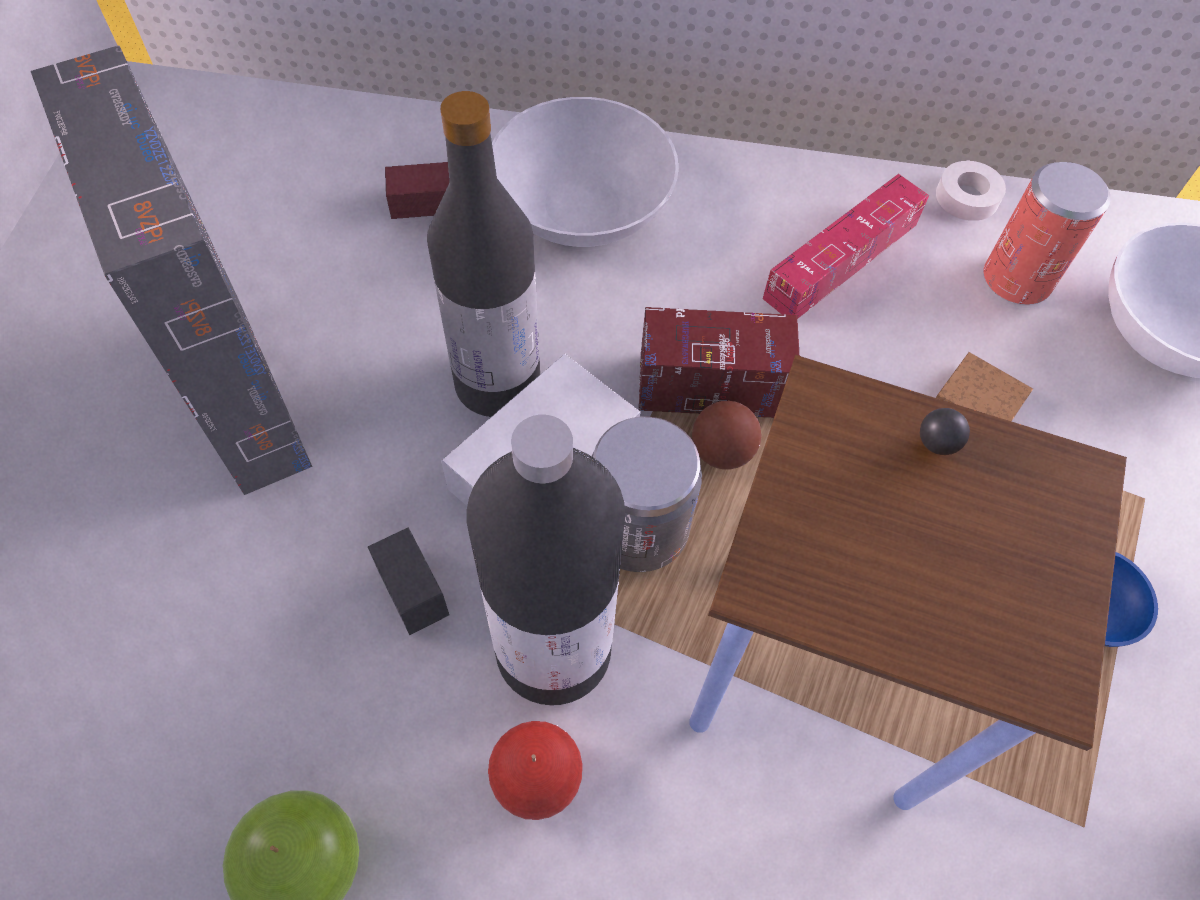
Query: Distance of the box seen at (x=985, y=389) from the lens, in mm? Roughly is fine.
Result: 846
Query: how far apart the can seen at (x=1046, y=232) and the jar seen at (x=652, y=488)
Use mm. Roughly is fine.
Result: 432
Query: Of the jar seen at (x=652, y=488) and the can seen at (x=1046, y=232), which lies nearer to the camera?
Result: jar
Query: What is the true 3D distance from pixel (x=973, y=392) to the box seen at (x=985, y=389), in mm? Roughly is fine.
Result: 12
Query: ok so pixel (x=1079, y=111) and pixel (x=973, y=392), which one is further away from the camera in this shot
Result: pixel (x=1079, y=111)
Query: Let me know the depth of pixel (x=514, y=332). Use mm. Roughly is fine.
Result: 753
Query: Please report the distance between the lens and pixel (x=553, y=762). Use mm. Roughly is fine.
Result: 647
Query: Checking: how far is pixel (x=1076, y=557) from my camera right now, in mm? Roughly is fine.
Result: 513
